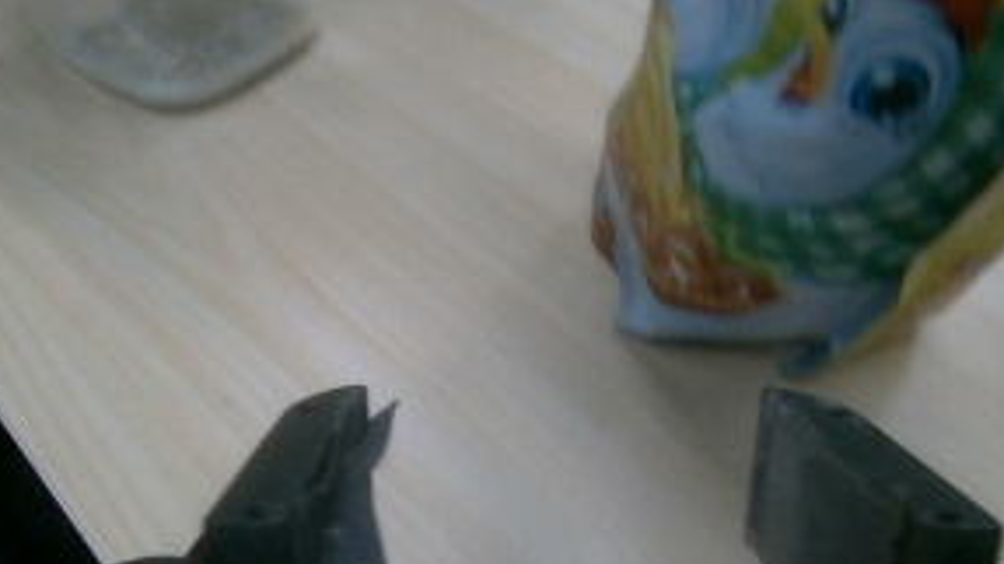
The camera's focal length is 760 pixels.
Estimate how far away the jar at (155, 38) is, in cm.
25.2
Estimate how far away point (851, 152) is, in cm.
11.7
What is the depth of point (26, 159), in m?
0.22
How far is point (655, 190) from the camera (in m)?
0.15
